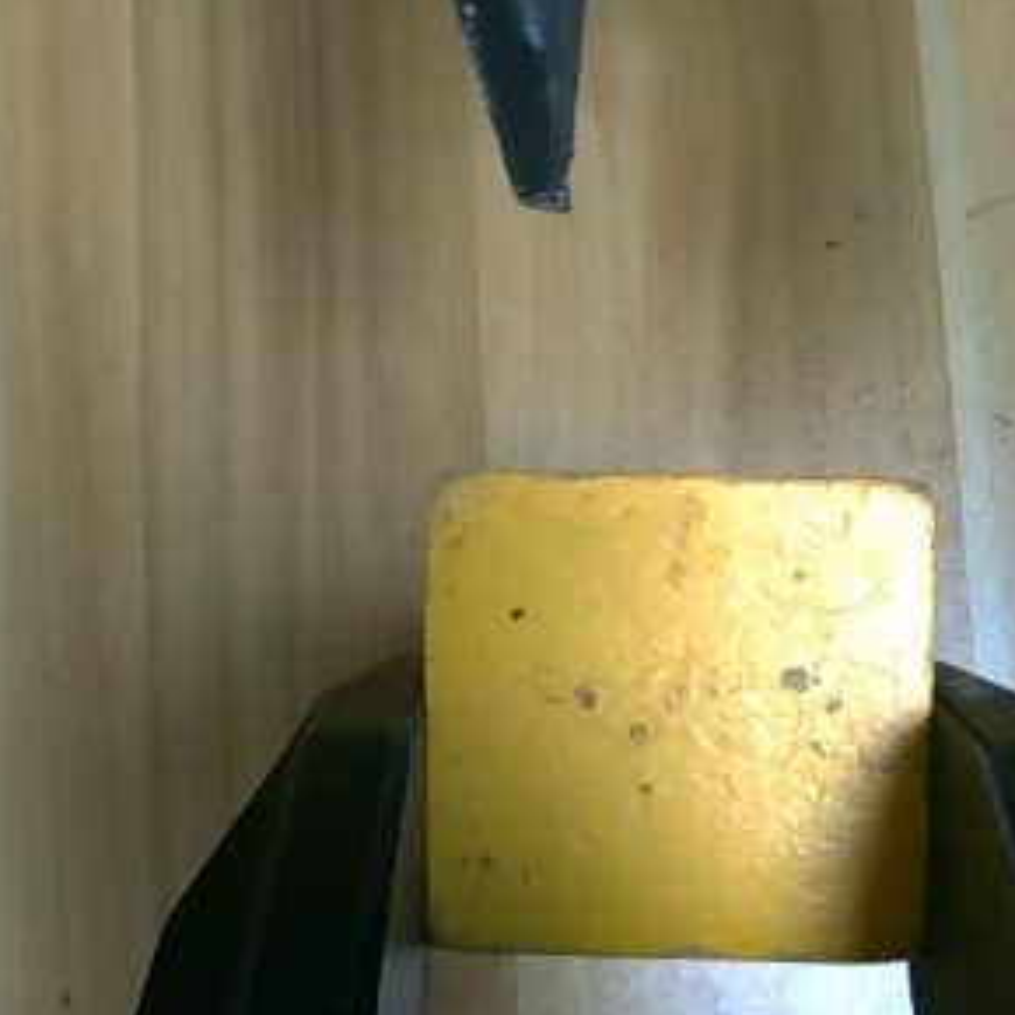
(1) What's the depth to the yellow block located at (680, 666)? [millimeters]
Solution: ~110 millimeters.
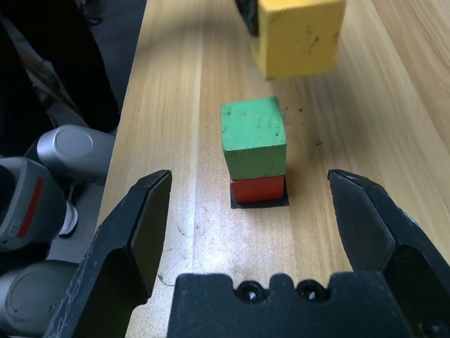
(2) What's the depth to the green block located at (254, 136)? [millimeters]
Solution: ~177 millimeters.
